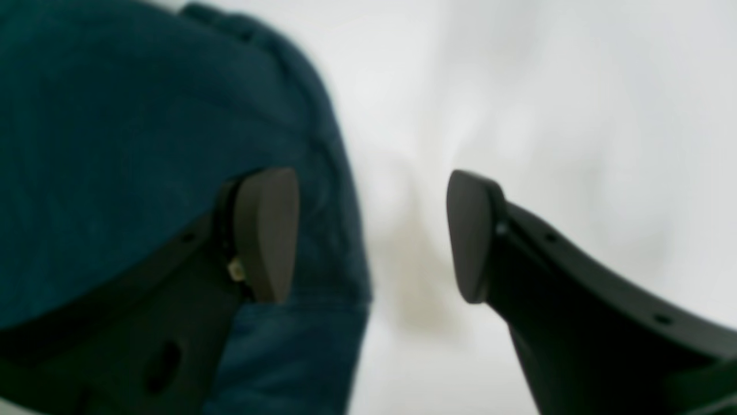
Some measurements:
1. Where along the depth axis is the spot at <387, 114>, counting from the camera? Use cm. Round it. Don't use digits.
seventeen centimetres
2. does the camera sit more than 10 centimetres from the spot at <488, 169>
yes
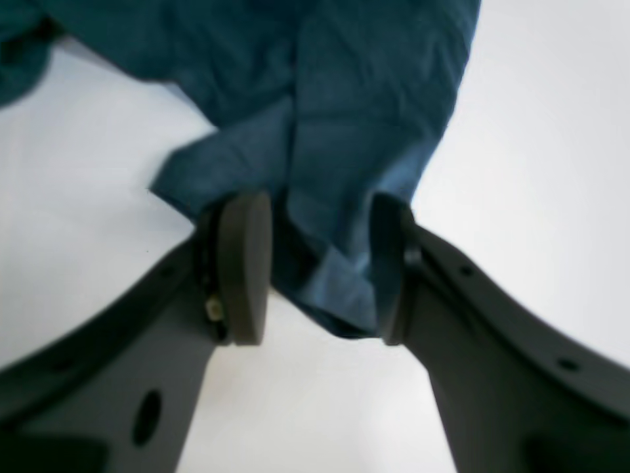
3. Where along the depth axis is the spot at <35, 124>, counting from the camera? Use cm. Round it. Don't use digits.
seventeen centimetres
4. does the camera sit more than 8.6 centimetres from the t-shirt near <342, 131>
yes
